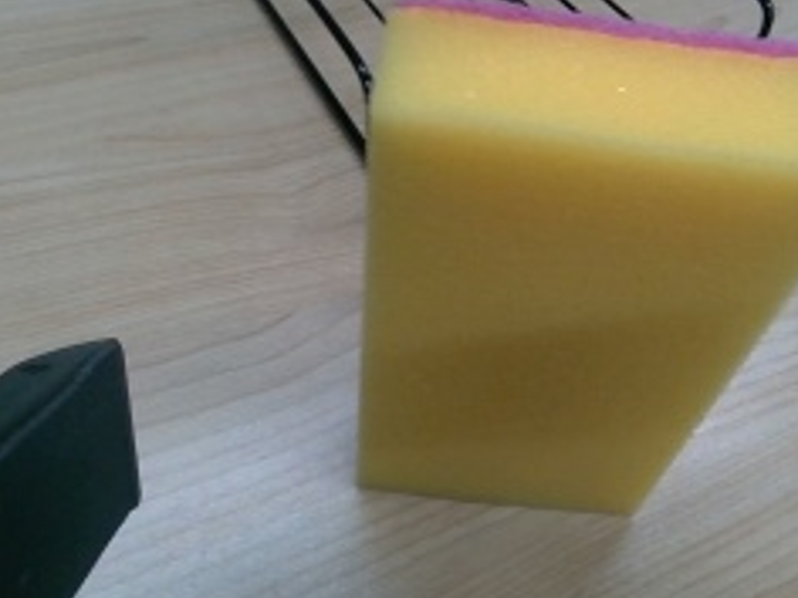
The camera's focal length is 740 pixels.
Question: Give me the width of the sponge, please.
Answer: Around 66 mm across.

